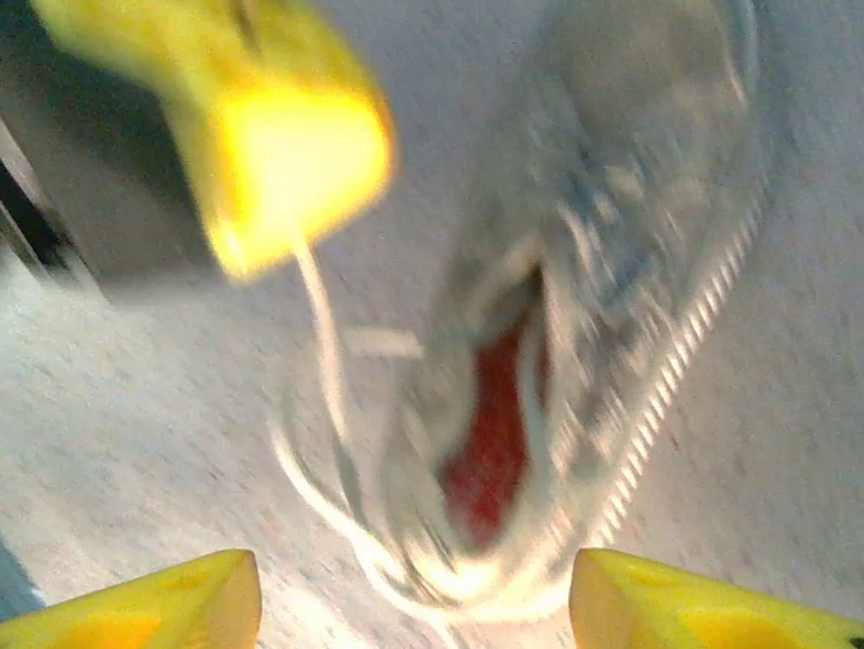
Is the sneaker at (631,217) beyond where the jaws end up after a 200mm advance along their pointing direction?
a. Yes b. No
b
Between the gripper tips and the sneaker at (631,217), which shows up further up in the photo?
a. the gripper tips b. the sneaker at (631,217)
b
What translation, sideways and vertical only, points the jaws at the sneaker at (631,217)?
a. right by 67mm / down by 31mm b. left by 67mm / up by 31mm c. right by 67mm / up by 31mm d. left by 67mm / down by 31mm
c
